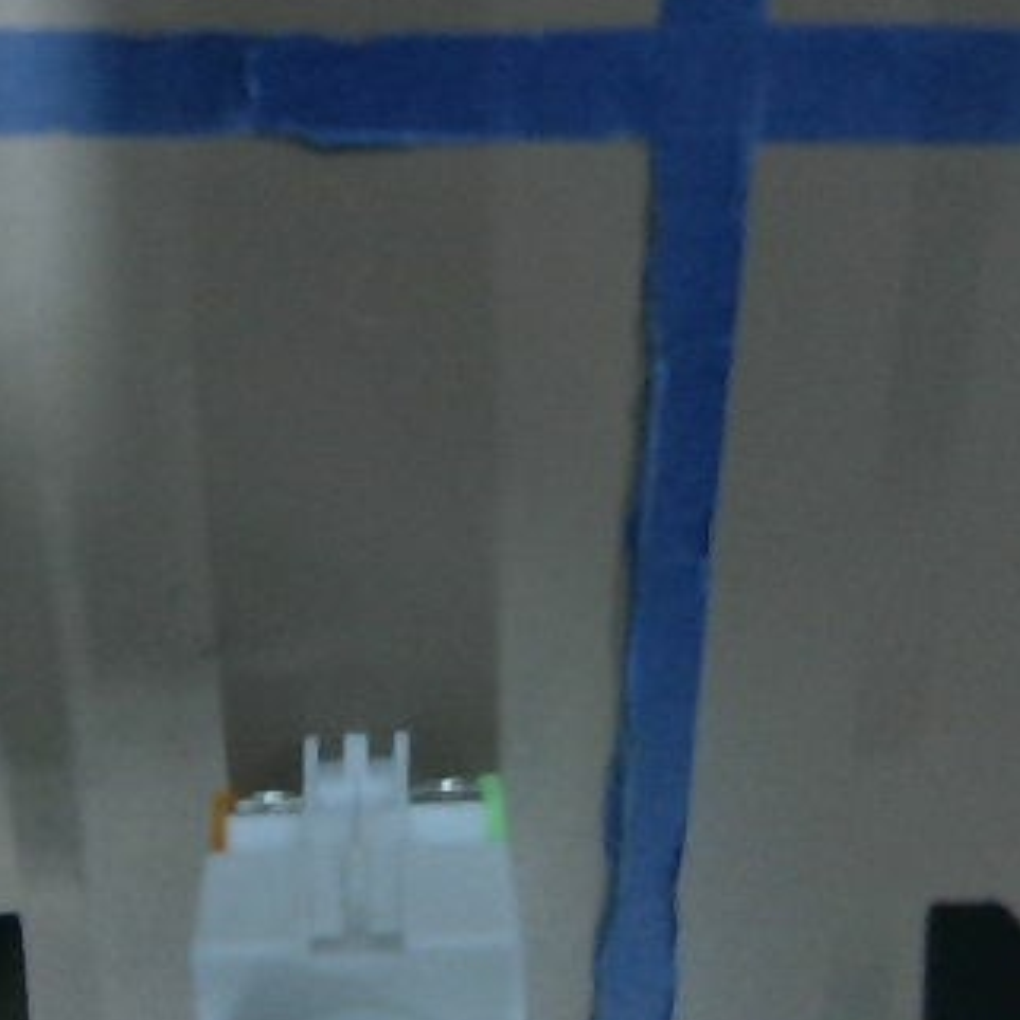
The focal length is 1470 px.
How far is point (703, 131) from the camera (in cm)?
13.9
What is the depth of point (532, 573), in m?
0.154
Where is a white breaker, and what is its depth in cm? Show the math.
Location: (357, 951)
Edge pixels: (195, 953), (519, 953)
Apparent span = 519 - 195 = 324 px
Physical span: about 2.9 cm
Depth = focal length * physical span / apparent span = 1470 * 2.9 / 324 = 13.2 cm
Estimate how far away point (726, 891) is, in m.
0.168
